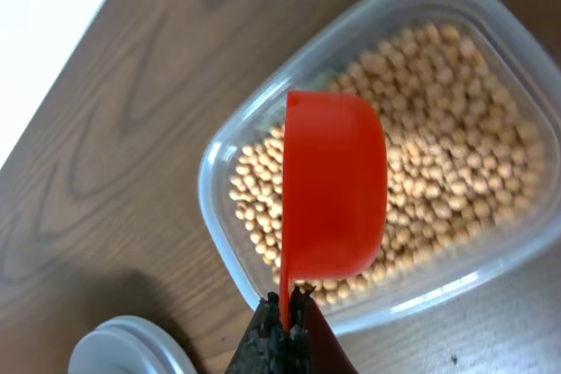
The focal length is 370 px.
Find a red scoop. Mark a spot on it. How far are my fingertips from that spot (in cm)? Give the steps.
Where the fingertips would meet: at (277, 334), depth ≈ 9.5 cm
Red scoop: at (334, 149), depth ≈ 9.4 cm
Forward = object depth - fingertip depth = 9.4 - 9.5 = -0.1 cm
Right of the fingertips ≈ 1.5 cm
Down from the fingertips ≈ -4.8 cm
Straight-line distance = sqrt(forward^2 + right^2 + down^2) = sqrt((-0.1)^2 + 1.5^2 + (-4.8)^2) = 5.0 cm
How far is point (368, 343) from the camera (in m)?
0.234
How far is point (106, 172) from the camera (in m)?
0.346
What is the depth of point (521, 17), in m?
0.182
